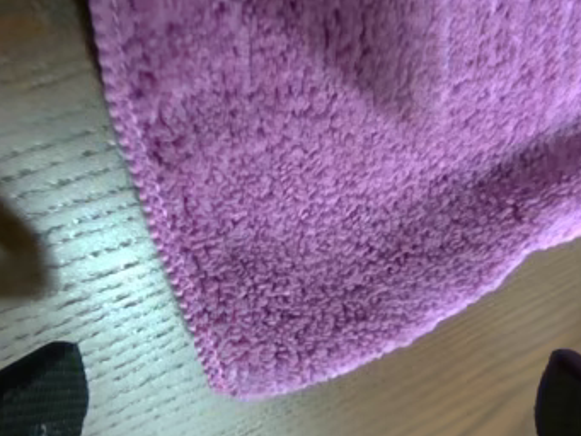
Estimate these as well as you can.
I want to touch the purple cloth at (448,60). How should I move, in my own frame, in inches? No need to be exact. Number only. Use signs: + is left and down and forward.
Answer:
-1, -2, 2
